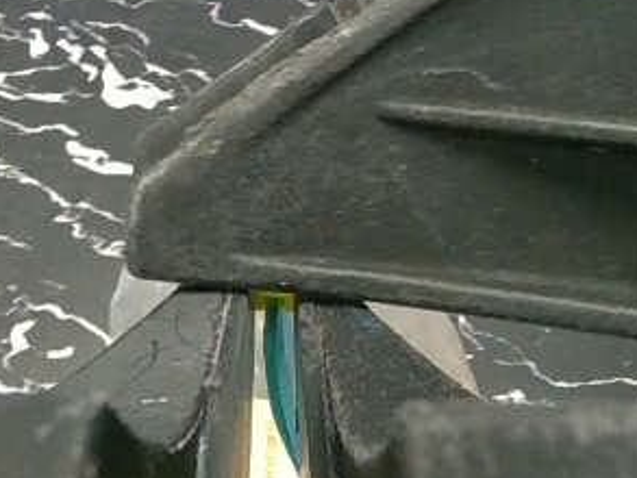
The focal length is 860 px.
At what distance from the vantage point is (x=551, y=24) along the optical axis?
0.102 m

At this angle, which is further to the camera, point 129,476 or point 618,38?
point 618,38

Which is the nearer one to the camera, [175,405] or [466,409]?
[466,409]

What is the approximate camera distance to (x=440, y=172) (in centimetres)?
10.4

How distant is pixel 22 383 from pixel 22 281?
0.052m

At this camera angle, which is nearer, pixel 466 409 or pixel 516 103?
pixel 466 409

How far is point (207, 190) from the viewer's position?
106 millimetres

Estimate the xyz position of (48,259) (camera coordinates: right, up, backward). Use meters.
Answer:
(-0.133, -0.010, -0.418)

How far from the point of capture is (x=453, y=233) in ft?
0.347

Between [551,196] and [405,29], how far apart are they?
0.027 m

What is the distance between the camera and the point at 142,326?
100 millimetres

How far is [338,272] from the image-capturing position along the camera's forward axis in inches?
4.20

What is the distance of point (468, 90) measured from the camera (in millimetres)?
102

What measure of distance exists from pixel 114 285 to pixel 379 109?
337mm

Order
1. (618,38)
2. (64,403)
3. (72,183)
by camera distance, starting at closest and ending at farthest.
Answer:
1. (64,403)
2. (618,38)
3. (72,183)

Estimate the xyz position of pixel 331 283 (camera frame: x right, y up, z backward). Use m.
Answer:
(0.002, -0.005, -0.107)

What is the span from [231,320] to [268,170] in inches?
0.75

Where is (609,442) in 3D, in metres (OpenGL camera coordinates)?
(0.011, -0.008, -0.034)

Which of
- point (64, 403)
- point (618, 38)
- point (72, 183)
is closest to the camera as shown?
point (64, 403)

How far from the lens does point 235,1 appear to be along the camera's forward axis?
21.53 inches

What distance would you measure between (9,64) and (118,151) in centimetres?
8.7

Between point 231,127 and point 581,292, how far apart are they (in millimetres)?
48

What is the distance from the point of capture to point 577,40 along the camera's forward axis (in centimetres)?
10.2
